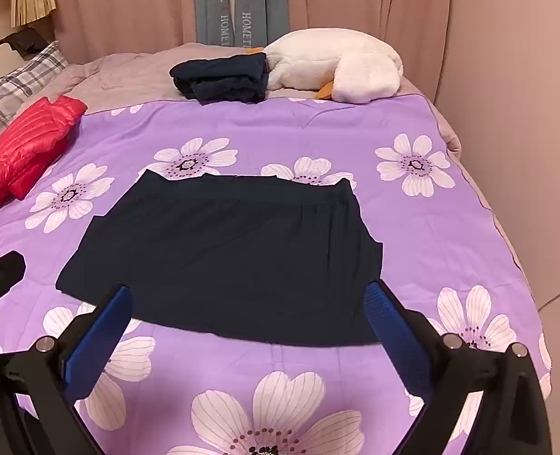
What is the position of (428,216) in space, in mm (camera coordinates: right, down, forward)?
(321, -18, 547)

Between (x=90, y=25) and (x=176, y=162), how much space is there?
1320mm

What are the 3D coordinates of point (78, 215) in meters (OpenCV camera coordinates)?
(-0.465, -0.018, 0.529)

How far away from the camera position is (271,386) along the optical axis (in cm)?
33.0

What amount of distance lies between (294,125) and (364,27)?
886mm

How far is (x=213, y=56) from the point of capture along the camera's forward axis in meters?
1.088

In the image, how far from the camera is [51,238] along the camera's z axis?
47.6 cm

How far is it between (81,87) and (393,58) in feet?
4.242

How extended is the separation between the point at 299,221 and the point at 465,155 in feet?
3.996

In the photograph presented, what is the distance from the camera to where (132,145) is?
0.728 metres

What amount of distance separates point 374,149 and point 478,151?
32.02 inches

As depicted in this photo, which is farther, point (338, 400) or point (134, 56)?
point (134, 56)

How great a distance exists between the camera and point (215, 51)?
3.676 ft

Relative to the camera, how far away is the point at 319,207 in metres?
0.531

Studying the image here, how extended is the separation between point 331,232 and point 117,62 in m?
1.416

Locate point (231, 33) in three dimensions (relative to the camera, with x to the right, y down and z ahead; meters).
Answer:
(-0.232, -1.007, 1.196)

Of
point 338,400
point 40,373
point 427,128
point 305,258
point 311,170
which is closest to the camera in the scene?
point 40,373

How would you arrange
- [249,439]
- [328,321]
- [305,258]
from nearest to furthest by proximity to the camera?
[249,439]
[328,321]
[305,258]

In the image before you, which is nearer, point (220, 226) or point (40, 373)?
point (40, 373)

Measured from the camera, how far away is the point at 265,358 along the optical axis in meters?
0.358

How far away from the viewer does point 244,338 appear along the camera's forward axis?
37.1 centimetres

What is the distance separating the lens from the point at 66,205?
55.0 centimetres

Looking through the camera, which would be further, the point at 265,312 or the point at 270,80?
the point at 270,80
